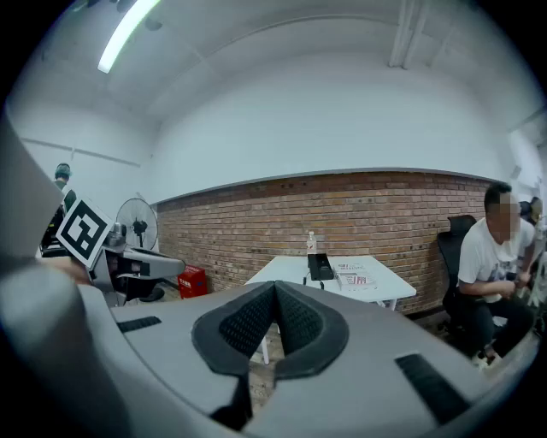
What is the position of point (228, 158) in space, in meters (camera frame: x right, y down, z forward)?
(-0.454, -0.588, 1.175)

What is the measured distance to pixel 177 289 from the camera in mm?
1583

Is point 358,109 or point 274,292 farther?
point 358,109

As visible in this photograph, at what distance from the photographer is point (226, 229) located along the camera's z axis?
134.3cm

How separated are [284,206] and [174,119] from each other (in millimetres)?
2505

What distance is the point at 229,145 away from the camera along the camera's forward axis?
3.859 ft

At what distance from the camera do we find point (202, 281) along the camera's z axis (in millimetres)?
1338

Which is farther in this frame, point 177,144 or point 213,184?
point 177,144

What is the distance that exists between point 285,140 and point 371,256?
120.0cm

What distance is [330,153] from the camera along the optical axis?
0.890m

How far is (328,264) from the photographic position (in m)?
0.682

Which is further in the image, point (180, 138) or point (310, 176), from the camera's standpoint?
point (180, 138)

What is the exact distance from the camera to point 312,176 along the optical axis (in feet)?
3.505

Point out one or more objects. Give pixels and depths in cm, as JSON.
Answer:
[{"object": "telephone", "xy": [321, 267], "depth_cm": 67.1}]

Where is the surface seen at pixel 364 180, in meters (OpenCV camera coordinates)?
(0.750, -0.317, 0.929)

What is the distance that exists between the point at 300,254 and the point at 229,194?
94.4cm

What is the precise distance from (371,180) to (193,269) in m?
2.069

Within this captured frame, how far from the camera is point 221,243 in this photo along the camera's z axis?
1.365 meters
